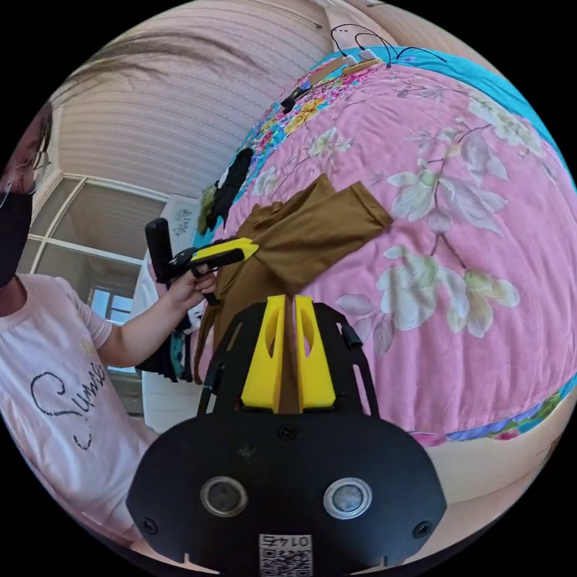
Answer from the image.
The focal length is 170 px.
The offset in depth of the spot at pixel 170,269 relative to the spot at pixel 376,325 is seven centimetres.
The spot at pixel 226,244 has a depth from the camera of twenty-six centimetres.
The 3D distance between the spot at pixel 173,201 and the spot at pixel 170,269 comes to one hundred eighty-three centimetres.
The spot at pixel 173,201 has a depth from the camera of one hundred forty-eight centimetres.
The straight-line distance between the spot at pixel 183,376 and the spot at pixel 333,342 is one hundred six centimetres.
